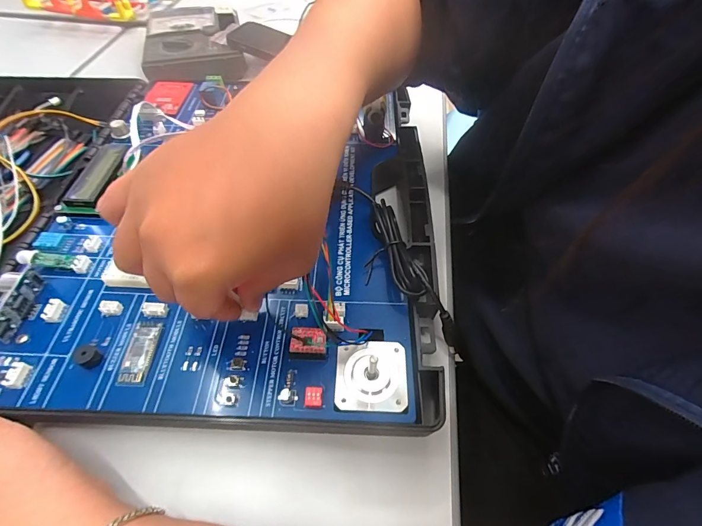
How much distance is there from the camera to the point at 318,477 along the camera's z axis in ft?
0.706

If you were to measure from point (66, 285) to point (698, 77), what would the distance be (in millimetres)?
359

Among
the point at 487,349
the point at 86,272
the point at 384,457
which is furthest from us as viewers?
the point at 487,349

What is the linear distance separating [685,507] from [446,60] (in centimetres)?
26.6

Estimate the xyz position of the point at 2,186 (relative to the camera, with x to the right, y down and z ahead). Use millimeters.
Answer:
(-318, -69, 329)

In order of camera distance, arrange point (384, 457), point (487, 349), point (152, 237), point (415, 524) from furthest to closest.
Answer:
point (487, 349) → point (384, 457) → point (415, 524) → point (152, 237)

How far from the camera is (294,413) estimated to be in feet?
0.659

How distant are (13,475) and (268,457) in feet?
0.390

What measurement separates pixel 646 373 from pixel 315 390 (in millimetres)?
162

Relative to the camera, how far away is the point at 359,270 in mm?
260

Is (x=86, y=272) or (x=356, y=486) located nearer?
(x=356, y=486)

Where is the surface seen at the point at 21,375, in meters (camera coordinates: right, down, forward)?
(-0.185, 0.064, 0.203)

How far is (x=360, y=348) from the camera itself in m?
0.222

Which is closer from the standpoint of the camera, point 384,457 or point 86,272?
point 384,457

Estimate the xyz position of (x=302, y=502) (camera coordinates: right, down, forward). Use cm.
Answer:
(-2.8, 13.8, 20.8)

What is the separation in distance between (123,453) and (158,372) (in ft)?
0.184

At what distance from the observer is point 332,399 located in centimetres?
20.5

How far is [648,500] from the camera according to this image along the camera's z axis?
145 millimetres

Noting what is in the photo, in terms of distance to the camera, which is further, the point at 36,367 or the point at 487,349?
the point at 487,349

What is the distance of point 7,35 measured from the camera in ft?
1.786

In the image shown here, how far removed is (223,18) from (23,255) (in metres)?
0.428

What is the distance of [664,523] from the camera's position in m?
0.134

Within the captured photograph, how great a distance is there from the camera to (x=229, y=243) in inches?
5.63
